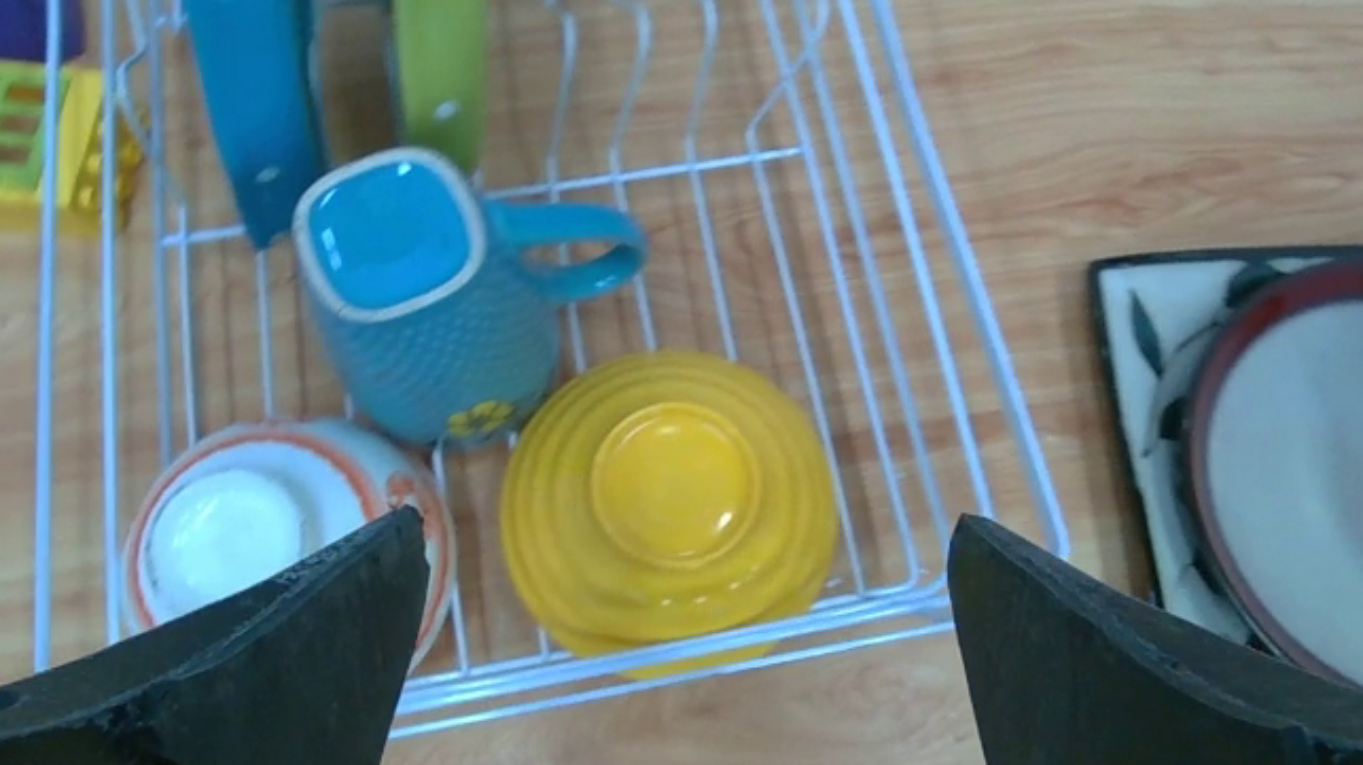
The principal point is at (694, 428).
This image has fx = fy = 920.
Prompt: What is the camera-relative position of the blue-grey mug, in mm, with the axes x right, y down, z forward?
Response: (-71, -35, 254)

